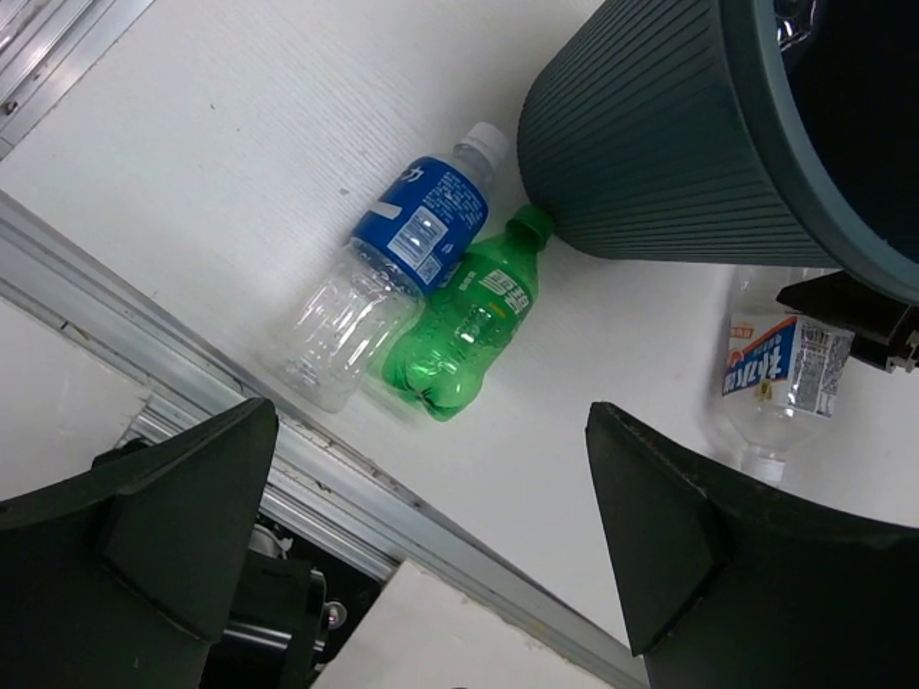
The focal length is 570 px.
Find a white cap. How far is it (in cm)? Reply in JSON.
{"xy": [483, 137], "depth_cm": 36.0}
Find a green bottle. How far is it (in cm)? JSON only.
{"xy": [438, 362], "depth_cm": 34.7}
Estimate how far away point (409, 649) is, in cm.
41.6
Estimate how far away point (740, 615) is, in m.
0.071
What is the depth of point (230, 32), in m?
0.348
